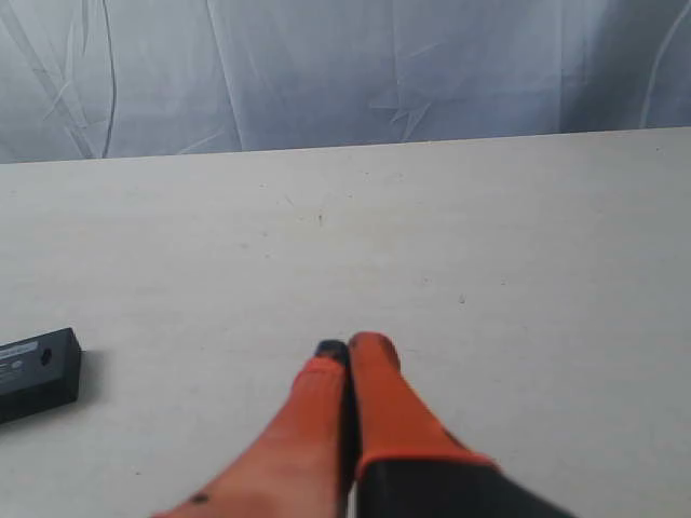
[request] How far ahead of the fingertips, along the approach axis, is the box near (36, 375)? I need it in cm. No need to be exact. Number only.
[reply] 20
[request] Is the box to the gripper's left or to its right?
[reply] left
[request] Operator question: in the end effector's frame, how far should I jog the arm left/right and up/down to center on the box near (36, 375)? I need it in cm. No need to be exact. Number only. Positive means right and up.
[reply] [-20, -13]
